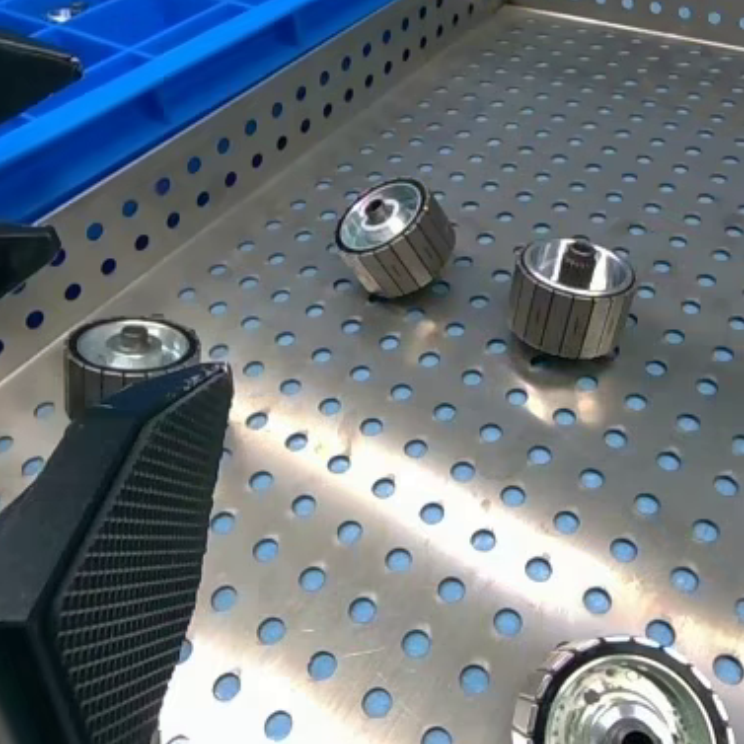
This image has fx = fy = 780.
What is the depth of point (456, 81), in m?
0.399
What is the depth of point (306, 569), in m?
0.204
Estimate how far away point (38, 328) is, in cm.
26.6
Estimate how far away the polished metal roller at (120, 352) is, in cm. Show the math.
Actual size ≈ 3.7 cm
Opposite edges: (66, 377), (179, 325)
Apparent size = √((179 - 66)² + (377 - 325)²) = 124 px
Depth = focal length × actual size / apparent size = 780 × 3.7 / 124 = 23.3 cm
